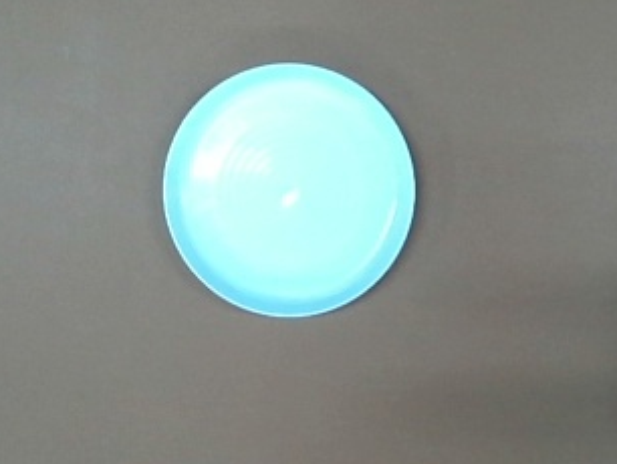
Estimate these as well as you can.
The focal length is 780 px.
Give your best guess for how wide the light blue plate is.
185 mm.

